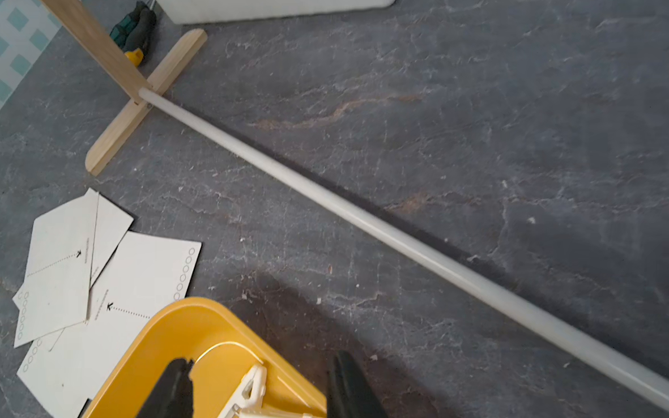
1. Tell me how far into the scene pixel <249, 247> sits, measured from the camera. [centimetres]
Approximately 34.2 centimeters.
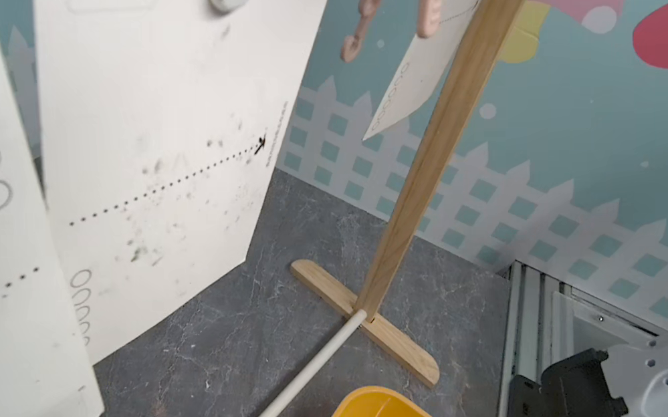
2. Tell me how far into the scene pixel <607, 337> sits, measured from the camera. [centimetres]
Approximately 67.8 centimeters.
